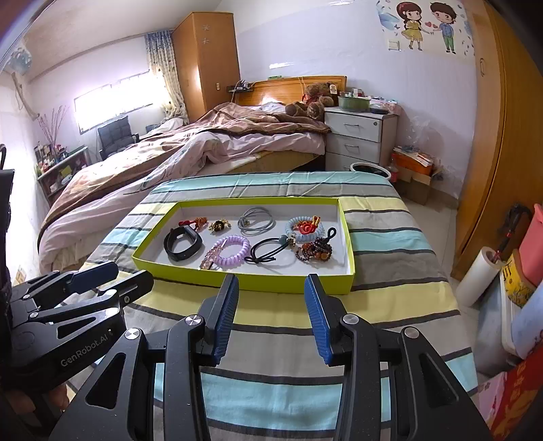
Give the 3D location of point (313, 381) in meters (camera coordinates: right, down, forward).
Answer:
(0.036, 0.130, 0.139)

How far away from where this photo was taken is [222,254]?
274 millimetres

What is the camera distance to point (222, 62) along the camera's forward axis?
1.879 metres

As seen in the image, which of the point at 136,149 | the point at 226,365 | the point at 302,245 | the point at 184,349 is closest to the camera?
the point at 184,349

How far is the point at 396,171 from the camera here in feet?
3.774

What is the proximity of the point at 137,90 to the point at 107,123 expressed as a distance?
61.1 centimetres

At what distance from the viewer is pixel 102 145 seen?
183.0 centimetres

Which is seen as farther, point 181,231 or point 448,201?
point 448,201

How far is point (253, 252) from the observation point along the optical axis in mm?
270

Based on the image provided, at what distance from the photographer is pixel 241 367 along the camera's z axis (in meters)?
0.156

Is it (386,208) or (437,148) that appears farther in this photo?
(437,148)

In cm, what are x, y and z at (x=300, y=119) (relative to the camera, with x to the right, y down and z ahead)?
(20.6, -73.1, 126.5)

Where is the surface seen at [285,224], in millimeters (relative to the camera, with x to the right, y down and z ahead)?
(24, -6, 316)

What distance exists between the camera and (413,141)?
1.101 m

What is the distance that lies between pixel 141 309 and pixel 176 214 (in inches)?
7.27

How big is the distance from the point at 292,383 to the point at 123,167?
1374 millimetres

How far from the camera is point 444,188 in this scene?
1123 millimetres

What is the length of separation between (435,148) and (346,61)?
38.41 inches

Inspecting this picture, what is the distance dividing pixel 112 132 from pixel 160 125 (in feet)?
2.273

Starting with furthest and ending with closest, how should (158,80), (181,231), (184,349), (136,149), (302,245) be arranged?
(158,80) > (136,149) > (181,231) > (302,245) > (184,349)

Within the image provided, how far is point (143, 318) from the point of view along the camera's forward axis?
19.8cm

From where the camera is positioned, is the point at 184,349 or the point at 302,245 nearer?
the point at 184,349

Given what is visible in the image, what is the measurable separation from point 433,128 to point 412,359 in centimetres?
163.8
